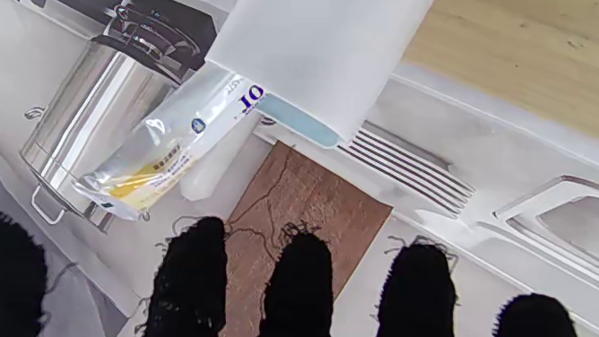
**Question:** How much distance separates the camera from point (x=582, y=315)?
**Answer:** 46.9 cm

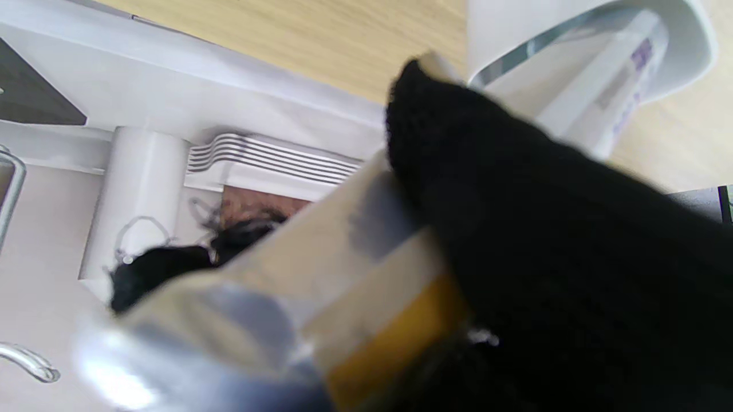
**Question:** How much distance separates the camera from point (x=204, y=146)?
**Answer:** 33.4 cm

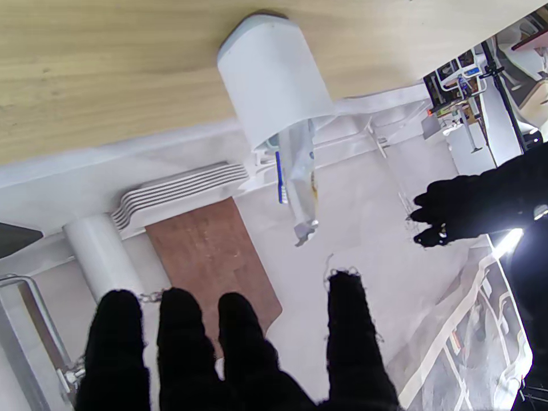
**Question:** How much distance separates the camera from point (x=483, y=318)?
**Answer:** 92.4 cm

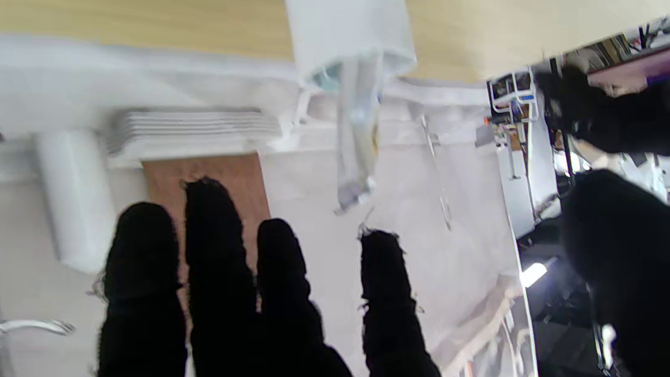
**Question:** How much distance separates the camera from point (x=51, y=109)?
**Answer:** 38.2 cm

